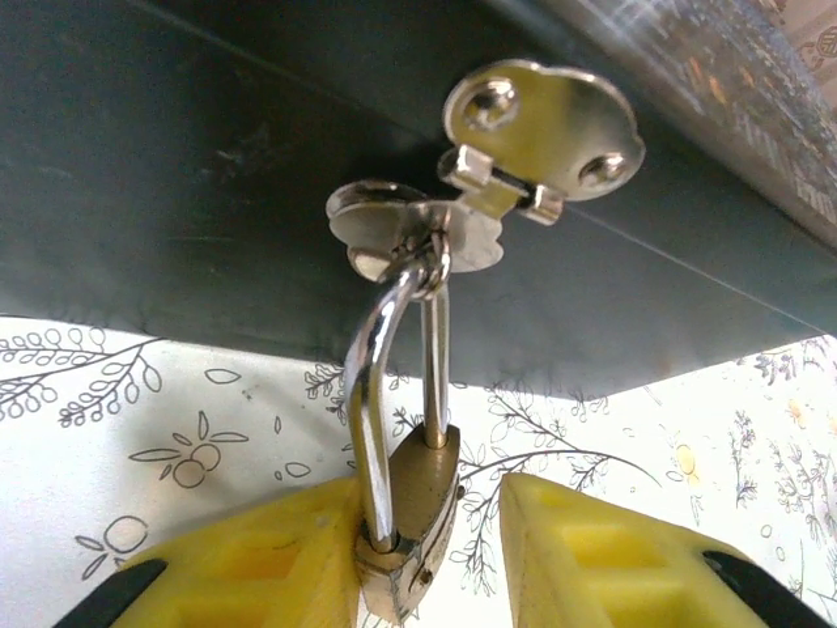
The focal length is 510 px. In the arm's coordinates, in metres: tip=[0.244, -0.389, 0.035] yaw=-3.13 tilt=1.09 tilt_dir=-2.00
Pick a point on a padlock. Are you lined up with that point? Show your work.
Padlock: pixel (408, 489)
Going straight down, the gripper lands at: (432, 501)
Error right in the image: about -0.009 m
Error up in the image: about 0.001 m
Image right, in the arm's axes = (cos(yaw), sin(yaw)) = (cos(-3.13), sin(-3.13)) = (-1.000, -0.012)
Image up, in the arm's axes = (-sin(yaw), cos(yaw)) = (0.012, -1.000)
Move = error right * image right + error up * image up = -0.009 * (-1.000, -0.012) + 0.001 * (0.012, -1.000) = (0.009, -0.001) m
Goal = tip + move = (0.244, -0.389) + (0.009, -0.001) = (0.253, -0.390) m
Distance to move = sqrt(0.009^2 + (-0.001)^2) = 0.009 m
Lined up (within 0.02 m)? 0.009 < 0.02, so yes
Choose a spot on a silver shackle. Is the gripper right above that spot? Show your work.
Silver shackle: pixel (416, 278)
Going straight down, the gripper lands at: (432, 501)
Error right in the image: about -0.031 m
Error up in the image: about 0.020 m
Image right, in the arm's axes = (cos(yaw), sin(yaw)) = (cos(-3.13), sin(-3.13)) = (-1.000, -0.012)
Image up, in the arm's axes = (-sin(yaw), cos(yaw)) = (0.012, -1.000)
Move = error right * image right + error up * image up = -0.031 * (-1.000, -0.012) + 0.020 * (0.012, -1.000) = (0.031, -0.020) m
Goal = tip + move = (0.244, -0.389) + (0.031, -0.020) = (0.275, -0.409) m
Distance to move = sqrt(0.031^2 + (-0.020)^2) = 0.037 m
Lined up (within 0.02 m)? 0.037 >= 0.02, so no
